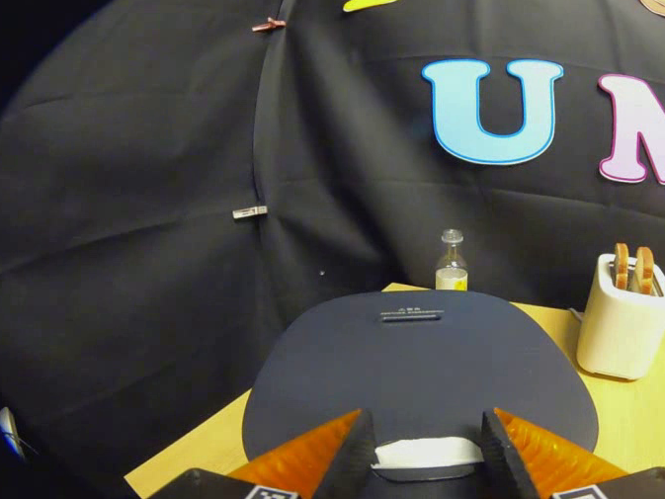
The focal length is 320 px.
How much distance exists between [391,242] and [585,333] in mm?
530

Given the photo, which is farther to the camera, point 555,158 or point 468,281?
point 468,281

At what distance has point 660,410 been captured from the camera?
197 mm

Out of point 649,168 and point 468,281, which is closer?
point 649,168

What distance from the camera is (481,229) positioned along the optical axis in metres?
0.684

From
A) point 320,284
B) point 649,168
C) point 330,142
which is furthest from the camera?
point 320,284

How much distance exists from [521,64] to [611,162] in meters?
0.329

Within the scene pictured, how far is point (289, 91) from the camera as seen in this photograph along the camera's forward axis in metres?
0.870

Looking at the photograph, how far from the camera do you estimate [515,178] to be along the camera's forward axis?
610mm

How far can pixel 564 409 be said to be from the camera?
120 millimetres

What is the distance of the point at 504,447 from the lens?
3.40 inches

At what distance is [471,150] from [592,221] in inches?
13.11

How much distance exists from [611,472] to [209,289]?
34.94 inches

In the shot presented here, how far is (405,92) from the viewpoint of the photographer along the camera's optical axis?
70.1cm

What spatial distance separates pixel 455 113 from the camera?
0.649 m

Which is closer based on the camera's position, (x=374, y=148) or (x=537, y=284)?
(x=537, y=284)

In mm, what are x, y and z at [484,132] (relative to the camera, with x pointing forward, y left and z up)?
(623, -318, 311)

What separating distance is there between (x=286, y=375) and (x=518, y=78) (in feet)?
2.502

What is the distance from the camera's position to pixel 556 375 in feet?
0.484

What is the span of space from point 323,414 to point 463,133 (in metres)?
0.705

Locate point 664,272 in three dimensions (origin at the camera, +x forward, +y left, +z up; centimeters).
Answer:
(42.3, -72.7, -3.6)

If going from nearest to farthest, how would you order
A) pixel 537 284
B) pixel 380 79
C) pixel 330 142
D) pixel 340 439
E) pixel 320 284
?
1. pixel 340 439
2. pixel 537 284
3. pixel 380 79
4. pixel 330 142
5. pixel 320 284

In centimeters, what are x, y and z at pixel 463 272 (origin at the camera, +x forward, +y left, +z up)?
(56.9, -24.7, -4.8)
